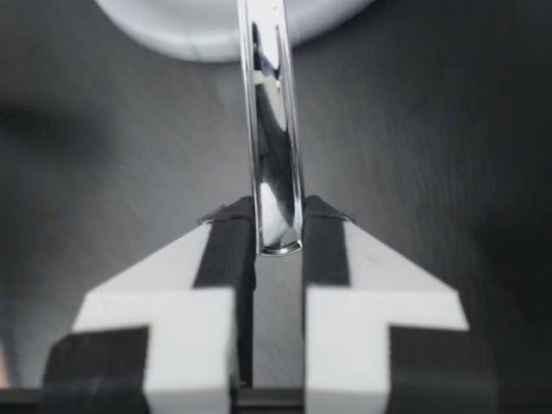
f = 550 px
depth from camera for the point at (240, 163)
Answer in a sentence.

From the lens, the point at (240, 163) is about 272 millimeters away.

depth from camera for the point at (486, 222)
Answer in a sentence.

From the lens, the point at (486, 222) is about 222 millimeters away.

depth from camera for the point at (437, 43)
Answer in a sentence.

From the lens, the point at (437, 43) is about 236 millimeters away.

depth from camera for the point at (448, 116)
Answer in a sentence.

From the lens, the point at (448, 116) is about 232 millimeters away.

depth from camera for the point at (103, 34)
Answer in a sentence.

From the lens, the point at (103, 34) is about 323 millimeters away.

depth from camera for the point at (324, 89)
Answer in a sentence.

From the lens, the point at (324, 89) is about 258 millimeters away.

